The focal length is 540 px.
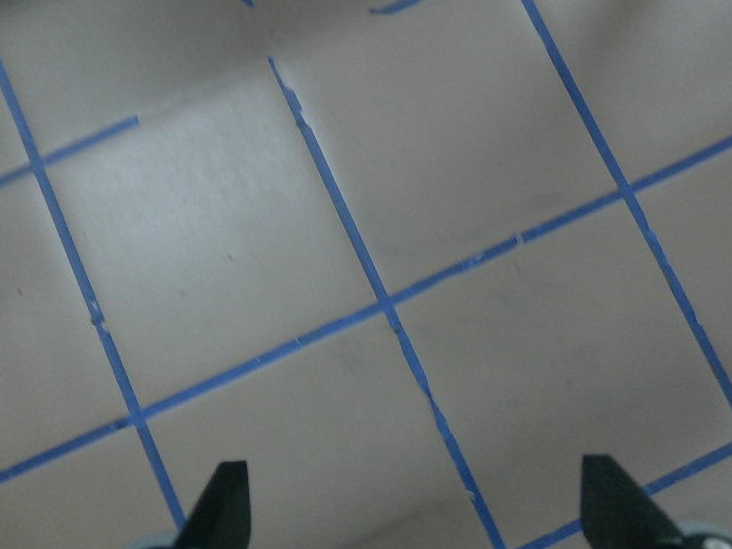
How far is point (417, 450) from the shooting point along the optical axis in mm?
469

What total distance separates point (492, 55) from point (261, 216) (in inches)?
10.25

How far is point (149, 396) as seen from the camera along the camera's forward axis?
48.3 centimetres

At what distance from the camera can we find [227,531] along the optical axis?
12.5cm

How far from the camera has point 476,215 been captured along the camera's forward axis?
0.49 metres

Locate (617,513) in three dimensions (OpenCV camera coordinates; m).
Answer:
(0.057, 0.054, 0.123)

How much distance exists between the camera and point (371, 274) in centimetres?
48.5

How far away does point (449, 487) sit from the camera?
46.5 cm

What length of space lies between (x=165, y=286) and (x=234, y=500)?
393 mm

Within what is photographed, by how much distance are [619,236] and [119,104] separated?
1.556 ft

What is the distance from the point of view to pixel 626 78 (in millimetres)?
492

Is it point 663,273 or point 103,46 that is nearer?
point 663,273

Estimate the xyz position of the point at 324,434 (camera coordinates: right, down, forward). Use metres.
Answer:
(-0.036, 0.139, 0.474)

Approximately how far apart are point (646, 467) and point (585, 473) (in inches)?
15.09

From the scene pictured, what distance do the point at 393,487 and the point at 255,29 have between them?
43.4 centimetres

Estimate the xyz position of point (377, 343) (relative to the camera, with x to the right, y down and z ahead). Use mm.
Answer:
(10, 61, 479)

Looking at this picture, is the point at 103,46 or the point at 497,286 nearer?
the point at 497,286

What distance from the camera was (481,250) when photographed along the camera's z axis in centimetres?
48.3

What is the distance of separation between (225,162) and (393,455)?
0.30 metres

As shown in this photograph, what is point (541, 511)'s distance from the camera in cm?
46.0

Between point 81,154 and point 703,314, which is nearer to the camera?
point 703,314
